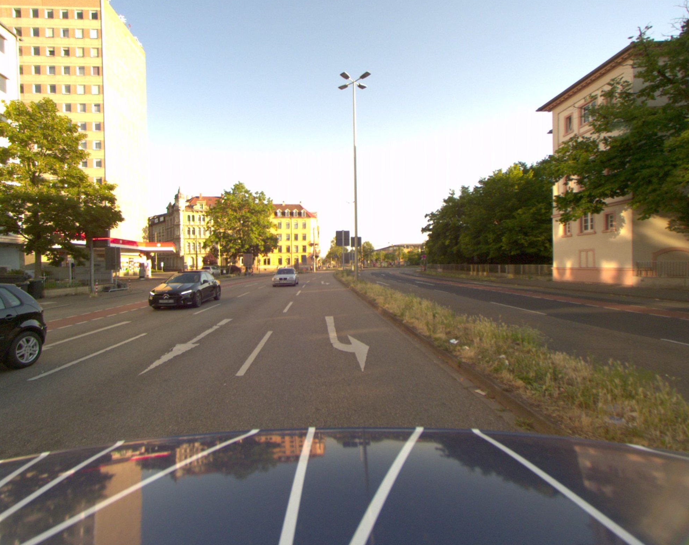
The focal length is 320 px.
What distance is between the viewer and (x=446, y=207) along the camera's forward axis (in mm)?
39925

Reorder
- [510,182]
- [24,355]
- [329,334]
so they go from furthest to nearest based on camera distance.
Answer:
[510,182]
[329,334]
[24,355]

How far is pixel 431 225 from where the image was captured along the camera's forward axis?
157 feet

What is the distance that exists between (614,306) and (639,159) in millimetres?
9083

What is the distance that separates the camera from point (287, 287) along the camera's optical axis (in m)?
22.6

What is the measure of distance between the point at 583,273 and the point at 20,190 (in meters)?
32.7

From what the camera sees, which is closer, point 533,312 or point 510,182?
point 533,312

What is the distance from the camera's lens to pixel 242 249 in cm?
5403

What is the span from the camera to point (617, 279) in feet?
65.7

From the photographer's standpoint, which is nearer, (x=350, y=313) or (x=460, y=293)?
(x=350, y=313)

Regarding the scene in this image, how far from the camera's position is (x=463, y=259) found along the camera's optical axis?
44960mm

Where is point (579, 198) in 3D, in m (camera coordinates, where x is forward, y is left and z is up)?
(18.56, -12.40, 4.00)

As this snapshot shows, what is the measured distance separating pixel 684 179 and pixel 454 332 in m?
13.3

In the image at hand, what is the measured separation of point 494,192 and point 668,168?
1911cm

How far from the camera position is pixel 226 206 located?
175 ft

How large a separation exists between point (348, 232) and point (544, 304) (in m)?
44.2

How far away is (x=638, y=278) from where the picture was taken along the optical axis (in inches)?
742

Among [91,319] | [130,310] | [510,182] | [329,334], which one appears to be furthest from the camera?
[510,182]

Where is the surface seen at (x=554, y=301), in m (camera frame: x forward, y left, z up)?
(14.42, -8.62, -1.20)

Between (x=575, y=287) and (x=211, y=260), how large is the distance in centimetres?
4793

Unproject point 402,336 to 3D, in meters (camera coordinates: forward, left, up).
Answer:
(7.31, -1.22, -1.44)

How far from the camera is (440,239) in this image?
4036 cm
